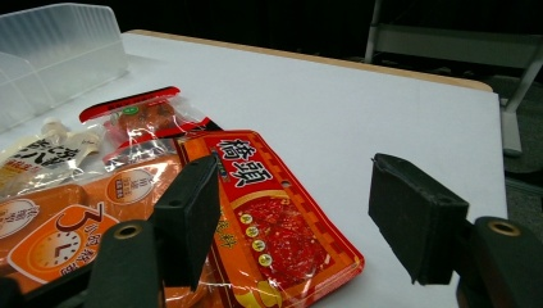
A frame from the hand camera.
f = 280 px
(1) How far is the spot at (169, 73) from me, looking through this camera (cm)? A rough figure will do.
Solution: The z-distance from the camera to the spot at (169, 73) is 44cm.
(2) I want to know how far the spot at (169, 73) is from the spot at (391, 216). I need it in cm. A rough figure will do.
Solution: Taking depth into account, the spot at (169, 73) and the spot at (391, 216) are 43cm apart.
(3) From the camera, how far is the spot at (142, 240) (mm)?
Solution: Measured from the camera, the spot at (142, 240) is 61mm away.
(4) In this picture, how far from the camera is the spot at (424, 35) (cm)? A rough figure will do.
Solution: The distance between the lens and the spot at (424, 35) is 144cm.
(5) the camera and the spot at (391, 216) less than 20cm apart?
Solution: yes
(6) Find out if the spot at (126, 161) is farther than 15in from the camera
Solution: no
